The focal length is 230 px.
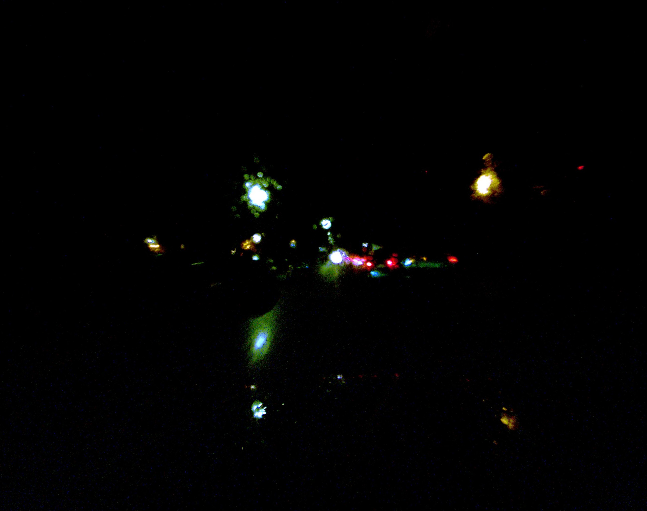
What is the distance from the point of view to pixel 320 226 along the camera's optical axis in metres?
54.8

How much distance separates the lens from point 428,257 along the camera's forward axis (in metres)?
23.4

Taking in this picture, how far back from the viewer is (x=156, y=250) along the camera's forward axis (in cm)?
5896

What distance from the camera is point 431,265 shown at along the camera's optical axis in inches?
868

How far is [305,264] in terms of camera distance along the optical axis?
2439 cm

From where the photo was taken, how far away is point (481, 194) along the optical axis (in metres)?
28.6

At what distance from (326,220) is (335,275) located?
39.2m

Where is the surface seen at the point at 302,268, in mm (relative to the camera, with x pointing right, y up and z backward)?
(-2386, -1162, -24337)

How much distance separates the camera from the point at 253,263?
9.32m

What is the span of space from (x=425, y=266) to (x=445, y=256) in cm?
206

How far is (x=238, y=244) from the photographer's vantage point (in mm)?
57422

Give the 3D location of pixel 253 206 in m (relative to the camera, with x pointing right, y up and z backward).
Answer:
(-18.26, 13.19, -58.48)

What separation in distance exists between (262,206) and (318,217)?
1514 centimetres

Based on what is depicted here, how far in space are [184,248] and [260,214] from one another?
22.1 metres

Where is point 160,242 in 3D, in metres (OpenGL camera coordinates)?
(-42.51, 3.98, -58.75)

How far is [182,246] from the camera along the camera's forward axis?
194ft
